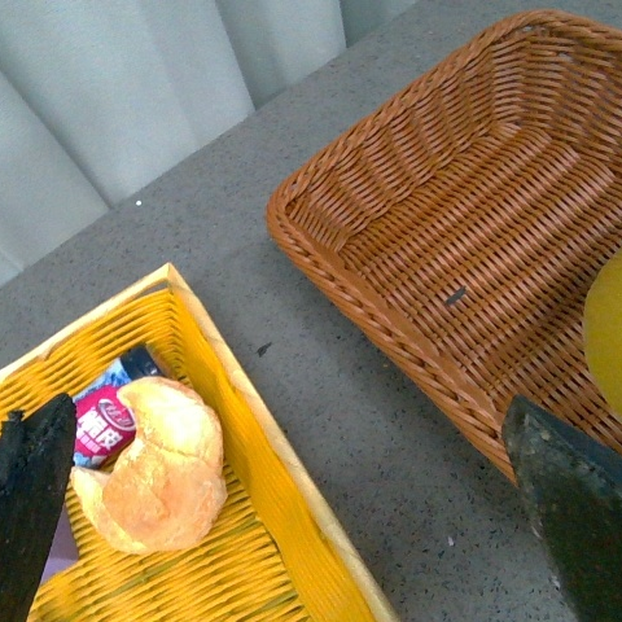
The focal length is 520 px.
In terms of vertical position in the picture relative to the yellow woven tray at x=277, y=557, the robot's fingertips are further up.
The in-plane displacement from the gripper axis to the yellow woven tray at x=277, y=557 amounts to 1 cm to the right and 18 cm down.
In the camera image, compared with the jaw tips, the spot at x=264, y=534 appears lower.
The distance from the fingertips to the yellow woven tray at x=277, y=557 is 21 cm.
